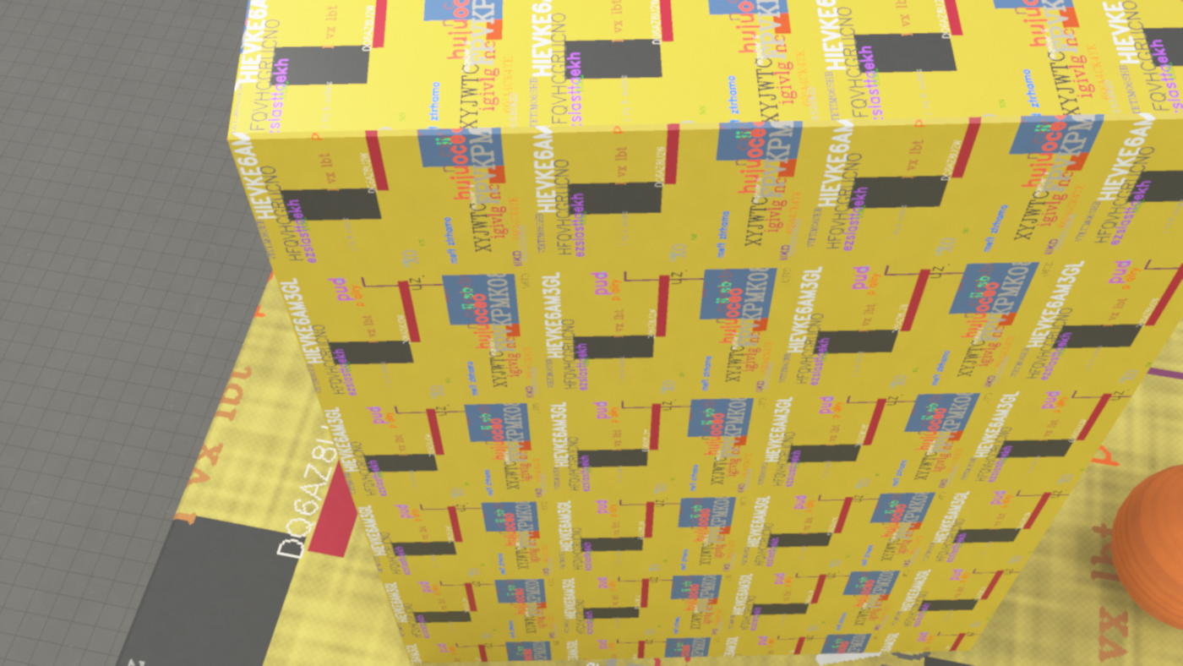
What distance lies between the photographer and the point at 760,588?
0.434 metres

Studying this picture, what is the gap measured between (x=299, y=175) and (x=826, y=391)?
137 mm

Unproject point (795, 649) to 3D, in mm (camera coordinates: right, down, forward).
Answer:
(70, 108, 481)

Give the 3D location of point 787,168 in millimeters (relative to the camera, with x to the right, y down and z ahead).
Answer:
(36, -30, 261)

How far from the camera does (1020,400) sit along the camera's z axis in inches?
13.25

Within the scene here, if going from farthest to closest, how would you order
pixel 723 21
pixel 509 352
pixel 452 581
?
pixel 452 581, pixel 509 352, pixel 723 21

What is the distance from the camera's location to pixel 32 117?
1431 millimetres

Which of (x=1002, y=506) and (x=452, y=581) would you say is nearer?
(x=1002, y=506)

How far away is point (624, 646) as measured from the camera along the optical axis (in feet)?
1.559

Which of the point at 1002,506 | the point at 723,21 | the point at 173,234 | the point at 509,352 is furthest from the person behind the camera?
the point at 173,234

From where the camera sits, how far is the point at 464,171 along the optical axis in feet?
0.851

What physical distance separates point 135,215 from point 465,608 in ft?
3.360

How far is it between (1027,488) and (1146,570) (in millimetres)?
112

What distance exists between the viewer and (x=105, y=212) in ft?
4.478

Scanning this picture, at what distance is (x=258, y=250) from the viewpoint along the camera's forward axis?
1.339 metres

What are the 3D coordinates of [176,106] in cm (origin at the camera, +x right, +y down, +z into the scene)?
(-42.3, -23.1, 143.7)

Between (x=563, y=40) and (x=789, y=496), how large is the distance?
0.538 feet

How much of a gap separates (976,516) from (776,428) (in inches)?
3.24

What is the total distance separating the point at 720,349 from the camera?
1.031ft

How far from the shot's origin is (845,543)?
16.00 inches

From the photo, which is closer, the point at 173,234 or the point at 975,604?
the point at 975,604

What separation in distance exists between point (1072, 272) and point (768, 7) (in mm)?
86

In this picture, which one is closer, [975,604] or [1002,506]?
[1002,506]
